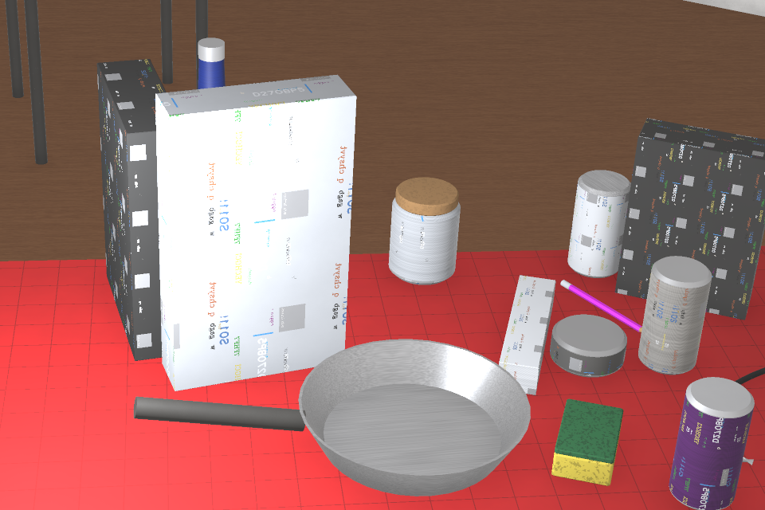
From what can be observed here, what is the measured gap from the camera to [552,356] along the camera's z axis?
1.724 m

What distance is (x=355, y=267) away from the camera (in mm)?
1890

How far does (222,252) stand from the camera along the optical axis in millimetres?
1576

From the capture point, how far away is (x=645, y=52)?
426.4cm

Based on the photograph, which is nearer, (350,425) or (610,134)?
(350,425)

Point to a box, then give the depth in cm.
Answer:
(253, 227), 157.5 cm

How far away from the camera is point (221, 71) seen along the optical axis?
171.9 centimetres

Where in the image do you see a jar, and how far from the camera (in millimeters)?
[424,230], 1816 millimeters

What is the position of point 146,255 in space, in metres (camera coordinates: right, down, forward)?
(-0.253, 0.000, 1.624)

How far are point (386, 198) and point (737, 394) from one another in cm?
199.7

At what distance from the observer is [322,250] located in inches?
63.81

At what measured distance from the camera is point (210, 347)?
64.14 inches

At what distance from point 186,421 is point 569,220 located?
6.504ft

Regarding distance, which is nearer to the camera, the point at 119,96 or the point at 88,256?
the point at 119,96

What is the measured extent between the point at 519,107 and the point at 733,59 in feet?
2.458

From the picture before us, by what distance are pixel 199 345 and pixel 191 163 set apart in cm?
21.8

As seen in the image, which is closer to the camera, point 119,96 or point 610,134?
point 119,96

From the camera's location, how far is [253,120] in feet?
4.966

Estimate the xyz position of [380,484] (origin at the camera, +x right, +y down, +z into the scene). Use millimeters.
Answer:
(-2, 227, 1499)
